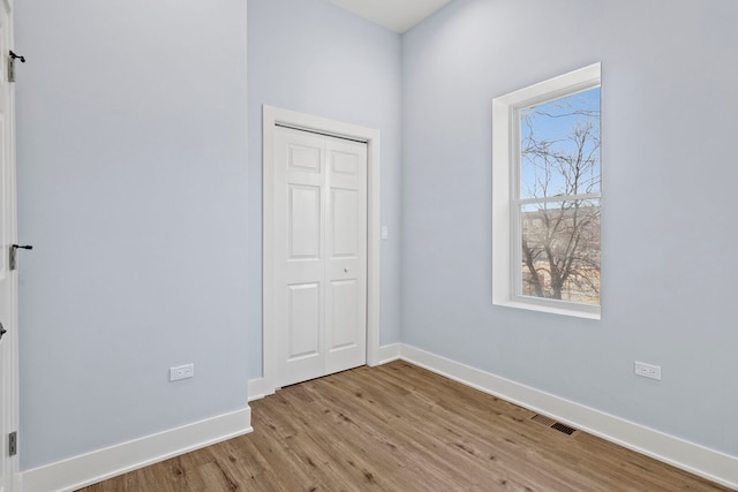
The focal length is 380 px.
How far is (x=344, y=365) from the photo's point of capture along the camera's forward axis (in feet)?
11.3

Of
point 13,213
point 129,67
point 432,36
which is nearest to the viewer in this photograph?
point 13,213

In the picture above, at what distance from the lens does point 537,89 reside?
2699mm

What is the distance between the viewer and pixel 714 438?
6.27 ft

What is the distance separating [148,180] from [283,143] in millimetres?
1220

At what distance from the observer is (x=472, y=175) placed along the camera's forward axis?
311cm

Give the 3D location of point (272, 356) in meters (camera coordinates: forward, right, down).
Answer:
(2.94, -0.75, 0.86)

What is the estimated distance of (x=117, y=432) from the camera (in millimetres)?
1959

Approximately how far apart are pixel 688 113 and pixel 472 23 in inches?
70.4

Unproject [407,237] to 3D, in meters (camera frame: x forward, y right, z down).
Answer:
(3.71, 0.38, -0.08)

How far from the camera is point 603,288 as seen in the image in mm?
2320

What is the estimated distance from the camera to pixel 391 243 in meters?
3.73

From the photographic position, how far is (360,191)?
3521mm

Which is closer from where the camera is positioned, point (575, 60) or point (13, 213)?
point (13, 213)

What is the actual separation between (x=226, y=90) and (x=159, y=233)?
36.9 inches

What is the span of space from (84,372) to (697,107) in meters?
3.38

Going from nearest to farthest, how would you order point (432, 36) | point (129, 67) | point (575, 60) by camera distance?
point (129, 67) → point (575, 60) → point (432, 36)

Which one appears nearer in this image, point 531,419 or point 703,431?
point 703,431

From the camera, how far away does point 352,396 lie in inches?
114

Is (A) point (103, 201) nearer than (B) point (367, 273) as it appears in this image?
Yes

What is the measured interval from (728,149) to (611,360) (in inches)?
50.3

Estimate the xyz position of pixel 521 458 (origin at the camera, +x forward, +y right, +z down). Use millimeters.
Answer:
(2094, 846, 1174)

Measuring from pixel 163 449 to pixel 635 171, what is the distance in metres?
3.08
